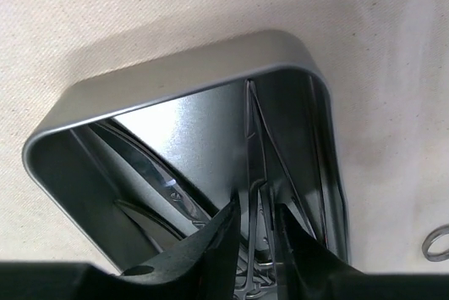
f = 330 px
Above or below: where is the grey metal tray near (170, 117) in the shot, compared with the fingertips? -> above
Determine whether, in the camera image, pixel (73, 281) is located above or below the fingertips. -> below
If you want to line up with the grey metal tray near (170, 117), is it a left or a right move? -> left
